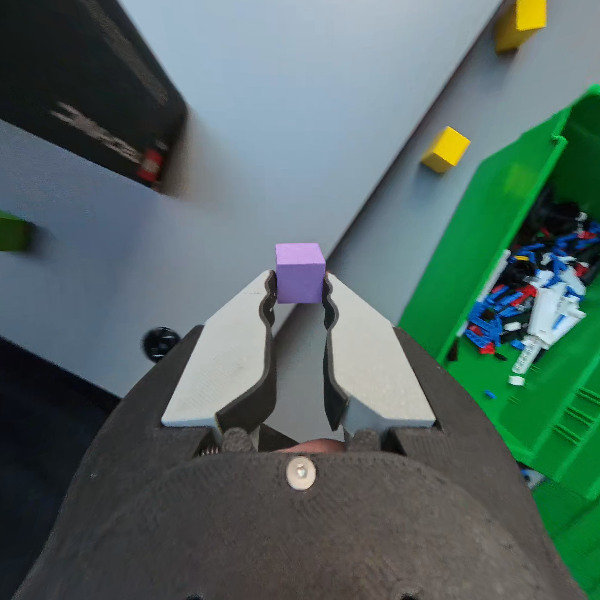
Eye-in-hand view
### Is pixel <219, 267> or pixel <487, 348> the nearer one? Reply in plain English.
Pretty sure it's pixel <219, 267>.

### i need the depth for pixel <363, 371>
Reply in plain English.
Approximately 0.077 m.

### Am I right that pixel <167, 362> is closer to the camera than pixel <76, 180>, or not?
yes

